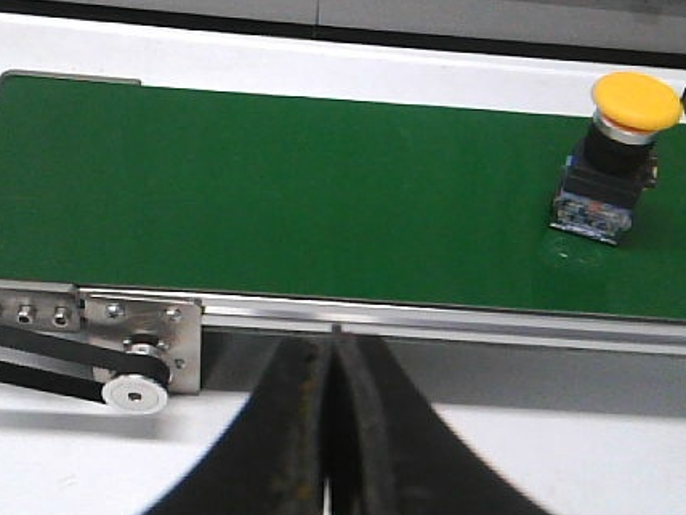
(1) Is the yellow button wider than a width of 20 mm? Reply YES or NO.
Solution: YES
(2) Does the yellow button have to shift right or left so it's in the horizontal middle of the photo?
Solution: left
